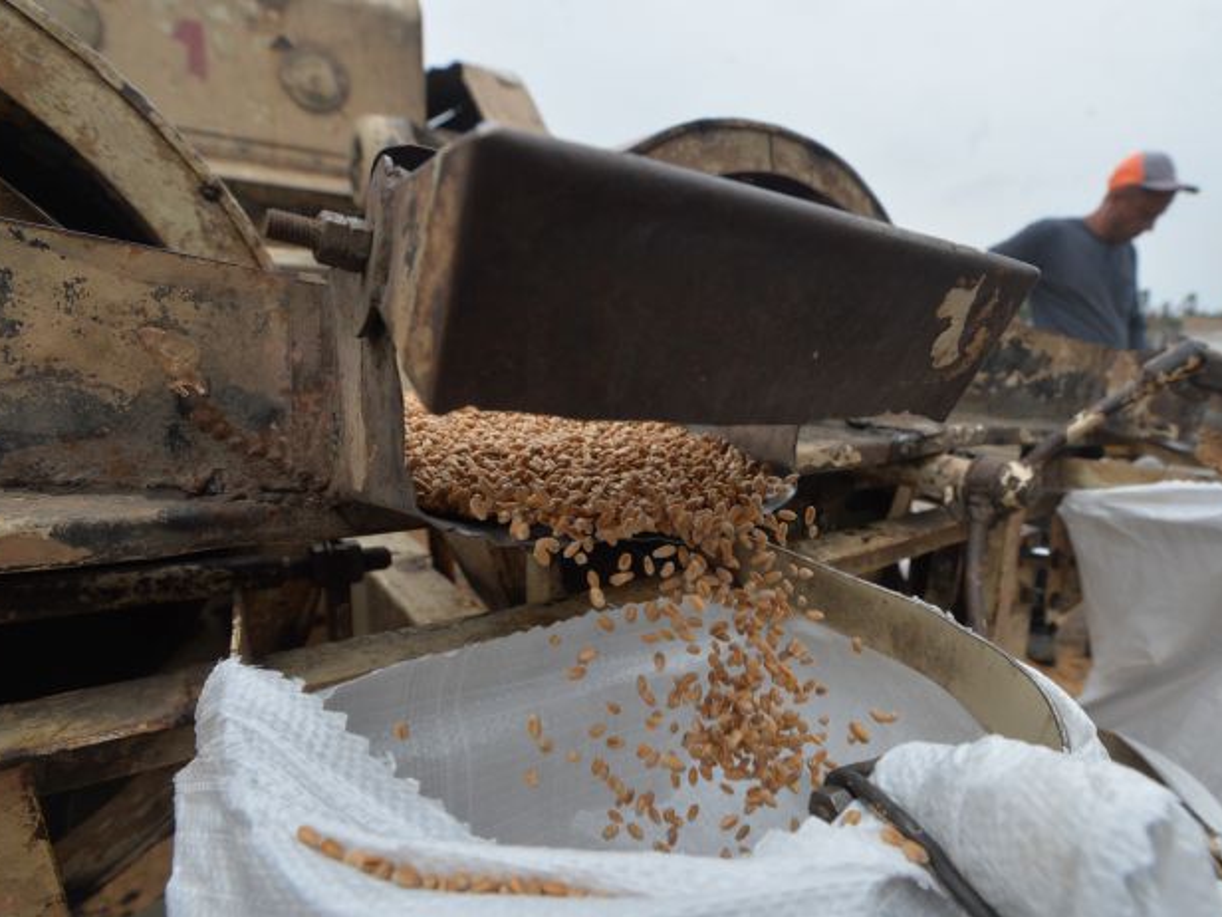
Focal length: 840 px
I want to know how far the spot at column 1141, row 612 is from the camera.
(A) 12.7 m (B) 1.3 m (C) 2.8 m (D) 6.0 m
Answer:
(B) 1.3 m
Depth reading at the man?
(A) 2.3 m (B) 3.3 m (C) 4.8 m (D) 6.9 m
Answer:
(A) 2.3 m
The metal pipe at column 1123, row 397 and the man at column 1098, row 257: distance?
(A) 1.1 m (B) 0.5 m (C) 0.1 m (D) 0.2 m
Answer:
(A) 1.1 m
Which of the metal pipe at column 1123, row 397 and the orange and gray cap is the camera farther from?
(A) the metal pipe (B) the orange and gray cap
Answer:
(B) the orange and gray cap
